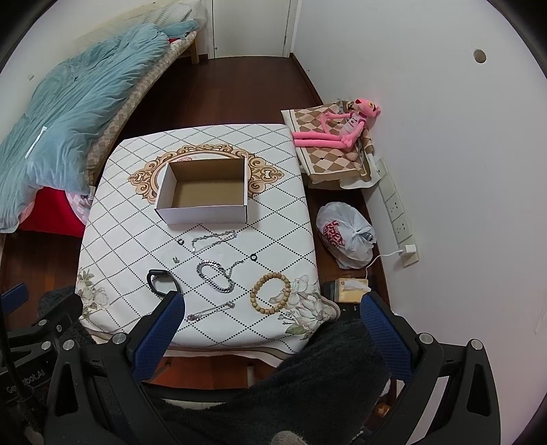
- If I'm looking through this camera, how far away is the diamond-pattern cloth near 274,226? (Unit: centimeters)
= 43.8
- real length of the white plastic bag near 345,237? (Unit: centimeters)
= 31.9
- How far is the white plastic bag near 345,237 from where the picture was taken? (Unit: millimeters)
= 734
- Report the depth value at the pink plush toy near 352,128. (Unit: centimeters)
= 77.1
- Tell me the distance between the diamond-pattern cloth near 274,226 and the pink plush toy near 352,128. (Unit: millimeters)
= 642
